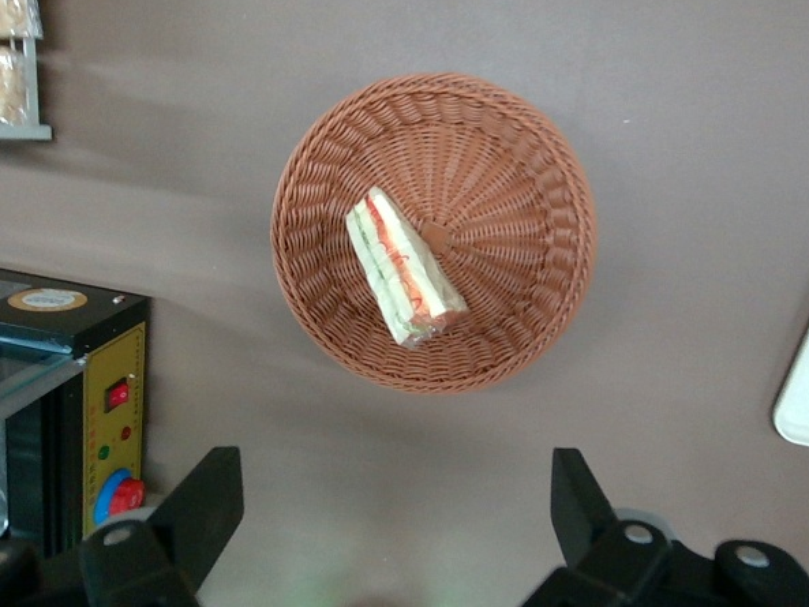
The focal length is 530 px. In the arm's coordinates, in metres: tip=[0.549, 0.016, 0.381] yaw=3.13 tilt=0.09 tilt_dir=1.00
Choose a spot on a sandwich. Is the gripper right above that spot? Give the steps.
Sandwich: at (405, 266)
Going straight down, the gripper lands at: (442, 251)
Offset right in the picture ≈ -0.029 m
Offset up in the picture ≈ 0.001 m
Picture right, in the arm's axes = (cos(yaw), sin(yaw)) = (cos(3.13), sin(3.13)) = (-1.000, 0.012)
Picture up, in the arm's axes = (-sin(yaw), cos(yaw)) = (-0.012, -1.000)
Move = offset right * picture right + offset up * picture up = -0.029 * (-1.000, 0.012) + 0.001 * (-0.012, -1.000) = (0.029, -0.001) m
New position = tip + move = (0.549, 0.016) + (0.029, -0.001) = (0.578, 0.015) m
Length of the move = sqrt(0.029^2 + (-0.001)^2) = 0.029 m
Lined up (within 0.02 m)? 0.029 >= 0.02, so no
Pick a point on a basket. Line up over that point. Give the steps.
Basket: at (512, 172)
Going straight down, the gripper lands at: (442, 251)
Offset right in the picture ≈ 0.065 m
Offset up in the picture ≈ 0.075 m
Picture right, in the arm's axes = (cos(yaw), sin(yaw)) = (cos(3.13), sin(3.13)) = (-1.000, 0.012)
Picture up, in the arm's axes = (-sin(yaw), cos(yaw)) = (-0.012, -1.000)
Move = offset right * picture right + offset up * picture up = 0.065 * (-1.000, 0.012) + 0.075 * (-0.012, -1.000) = (-0.066, -0.074) m
New position = tip + move = (0.549, 0.016) + (-0.066, -0.074) = (0.483, -0.058) m
Length of the move = sqrt((-0.066)^2 + (-0.074)^2) = 0.099 m
Lined up before moving (within 0.02 m)? 0.099 >= 0.02, so no
